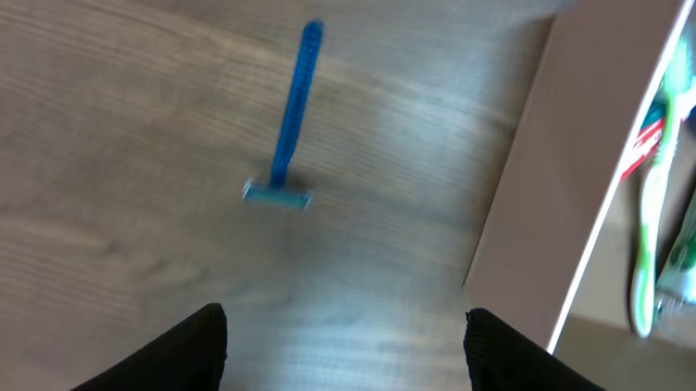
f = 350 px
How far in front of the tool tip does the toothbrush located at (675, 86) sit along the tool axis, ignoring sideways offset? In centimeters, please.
Something like 12.2 centimeters.

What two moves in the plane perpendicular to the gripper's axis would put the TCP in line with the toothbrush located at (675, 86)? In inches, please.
Move the gripper 6.8 inches to the right and 1.7 inches up.

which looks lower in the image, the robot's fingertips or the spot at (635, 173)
In the image, the robot's fingertips appear lower than the spot at (635, 173).

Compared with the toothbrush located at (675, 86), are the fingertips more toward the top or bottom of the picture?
The fingertips are closer to the bottom edge than the toothbrush located at (675, 86).

